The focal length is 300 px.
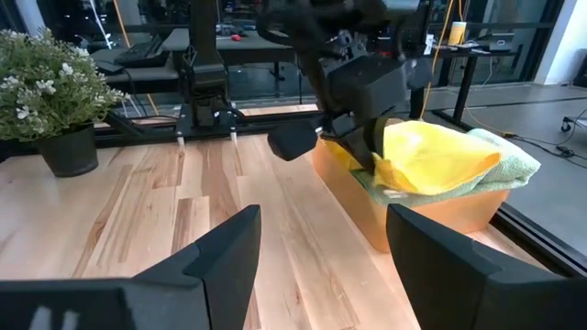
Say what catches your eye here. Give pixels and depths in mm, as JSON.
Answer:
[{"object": "light green towel", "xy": [509, 165], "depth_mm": 322}]

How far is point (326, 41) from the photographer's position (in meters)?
0.300

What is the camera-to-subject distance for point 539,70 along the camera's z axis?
4196 millimetres

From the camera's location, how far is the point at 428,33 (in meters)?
2.375

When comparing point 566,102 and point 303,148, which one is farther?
point 566,102

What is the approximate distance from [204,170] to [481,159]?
39.9cm

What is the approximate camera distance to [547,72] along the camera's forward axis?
4.105 meters

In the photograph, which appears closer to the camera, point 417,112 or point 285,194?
point 285,194

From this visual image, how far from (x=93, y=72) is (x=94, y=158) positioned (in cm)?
14.2

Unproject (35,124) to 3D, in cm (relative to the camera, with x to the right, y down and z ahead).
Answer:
(-34.0, -5.5, 37.7)

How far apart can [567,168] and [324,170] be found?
113.40 inches

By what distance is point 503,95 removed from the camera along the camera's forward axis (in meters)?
4.064

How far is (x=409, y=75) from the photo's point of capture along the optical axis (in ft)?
0.937

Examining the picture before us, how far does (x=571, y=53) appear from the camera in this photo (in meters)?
3.978

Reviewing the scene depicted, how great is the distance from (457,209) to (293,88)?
10.976 ft

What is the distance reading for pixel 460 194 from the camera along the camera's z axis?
12.97 inches

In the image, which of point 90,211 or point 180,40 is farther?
point 180,40

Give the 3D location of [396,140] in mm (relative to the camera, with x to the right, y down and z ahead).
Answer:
(116, -32, 359)
